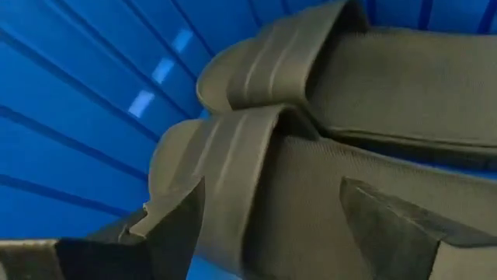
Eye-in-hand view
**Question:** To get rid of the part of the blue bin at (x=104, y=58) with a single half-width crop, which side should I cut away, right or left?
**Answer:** left

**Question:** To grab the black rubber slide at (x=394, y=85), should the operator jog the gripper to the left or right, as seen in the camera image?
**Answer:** right

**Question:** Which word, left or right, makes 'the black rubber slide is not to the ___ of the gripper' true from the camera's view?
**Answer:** left

